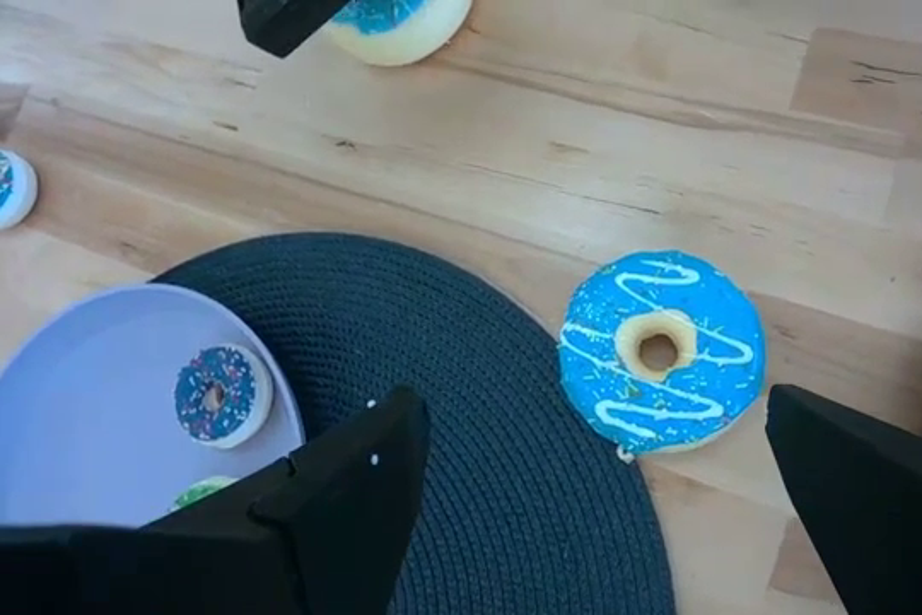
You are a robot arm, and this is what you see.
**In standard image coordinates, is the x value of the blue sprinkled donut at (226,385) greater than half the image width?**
No.

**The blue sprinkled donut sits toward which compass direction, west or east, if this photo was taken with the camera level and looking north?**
West.

